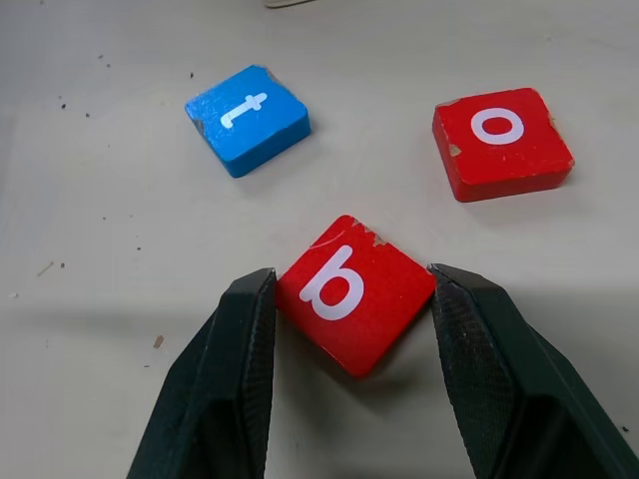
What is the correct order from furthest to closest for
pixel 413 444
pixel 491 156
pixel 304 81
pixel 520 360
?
pixel 304 81 > pixel 491 156 > pixel 413 444 > pixel 520 360

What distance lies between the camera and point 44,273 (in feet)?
0.395

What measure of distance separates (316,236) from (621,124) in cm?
9.6

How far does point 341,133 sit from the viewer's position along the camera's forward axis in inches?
5.04

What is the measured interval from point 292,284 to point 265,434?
36 millimetres

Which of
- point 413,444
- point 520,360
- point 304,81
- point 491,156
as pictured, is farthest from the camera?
point 304,81

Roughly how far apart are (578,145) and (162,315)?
129 millimetres

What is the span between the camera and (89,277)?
11.8cm

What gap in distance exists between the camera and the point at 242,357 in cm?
6.8

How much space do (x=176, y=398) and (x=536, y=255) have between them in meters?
0.090

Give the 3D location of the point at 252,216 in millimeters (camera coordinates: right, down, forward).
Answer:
(-19, -7, 118)

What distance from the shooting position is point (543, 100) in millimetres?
123

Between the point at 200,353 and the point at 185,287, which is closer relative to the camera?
the point at 200,353

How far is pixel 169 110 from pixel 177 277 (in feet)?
0.220

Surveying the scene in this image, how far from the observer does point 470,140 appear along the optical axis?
4.34 inches

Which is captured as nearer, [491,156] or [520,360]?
[520,360]

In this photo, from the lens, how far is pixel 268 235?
4.53 inches

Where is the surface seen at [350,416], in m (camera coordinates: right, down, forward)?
(0.008, 0.041, 0.091)

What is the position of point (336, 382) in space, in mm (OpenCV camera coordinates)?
(5, 34, 94)

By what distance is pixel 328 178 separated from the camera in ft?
0.396

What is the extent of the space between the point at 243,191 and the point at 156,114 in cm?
5.2

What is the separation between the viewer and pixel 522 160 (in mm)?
105
